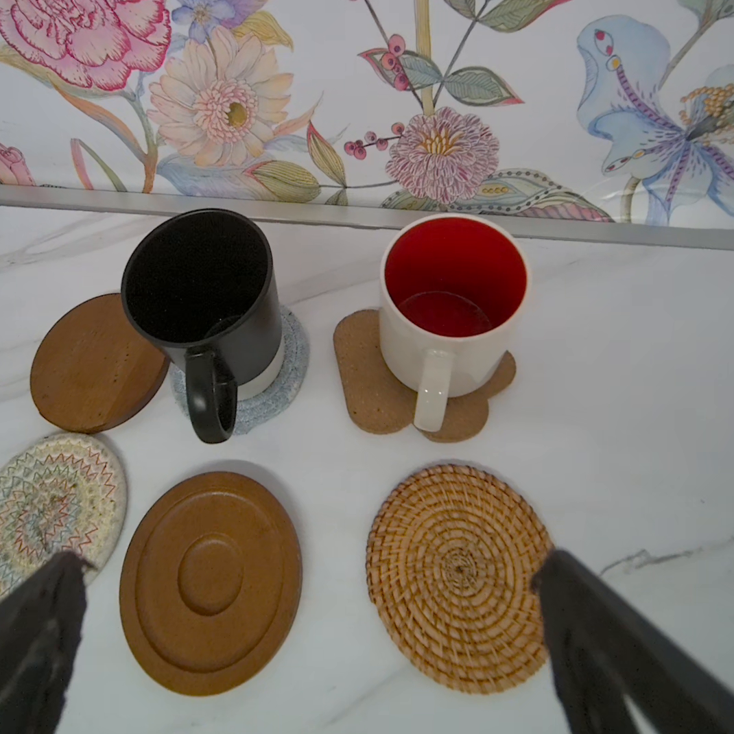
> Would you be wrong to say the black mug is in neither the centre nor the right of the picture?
No
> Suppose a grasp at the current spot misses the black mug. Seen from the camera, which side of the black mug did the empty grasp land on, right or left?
Right
